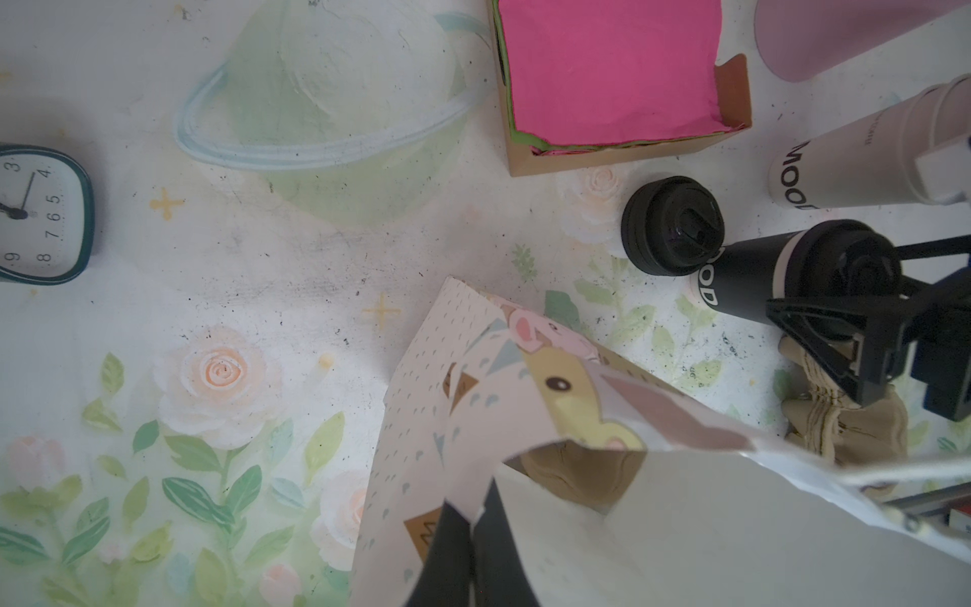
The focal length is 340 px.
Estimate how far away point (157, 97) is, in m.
0.264
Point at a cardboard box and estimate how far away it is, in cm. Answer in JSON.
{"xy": [733, 72], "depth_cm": 30.3}
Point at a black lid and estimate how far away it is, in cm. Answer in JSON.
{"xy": [672, 224], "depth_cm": 31.3}
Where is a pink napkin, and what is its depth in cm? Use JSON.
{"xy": [612, 64], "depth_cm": 29.0}
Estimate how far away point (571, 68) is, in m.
0.280
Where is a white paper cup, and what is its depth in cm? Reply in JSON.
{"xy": [854, 167], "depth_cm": 29.7}
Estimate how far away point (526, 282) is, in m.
0.329
